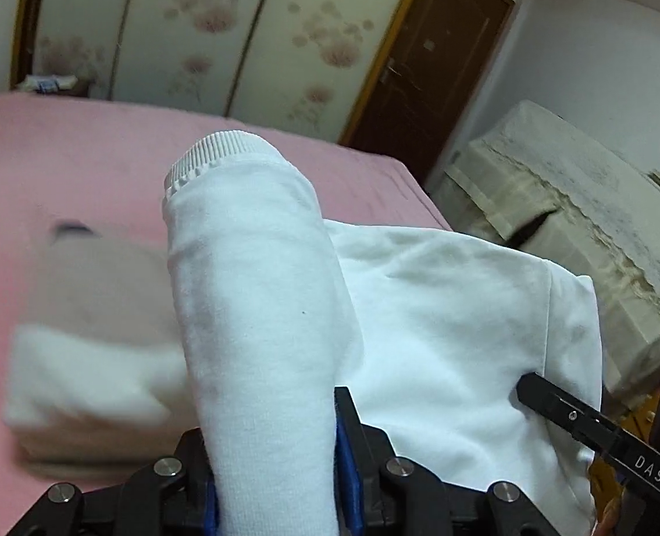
> Range to the point at (x=498, y=206)? Roughly is fine.
Estimated at 5 ft.
> Guess how far the point at (x=403, y=149) is from the lens. Roughly is fine.
Estimated at 10 ft.
> From this vantage point, how far off is the point at (x=349, y=28)? Roughly is fine.
It's about 6 ft away.
> Where along the depth axis is the point at (x=479, y=227), counting from the camera? Roughly is fine.
5 ft or so.
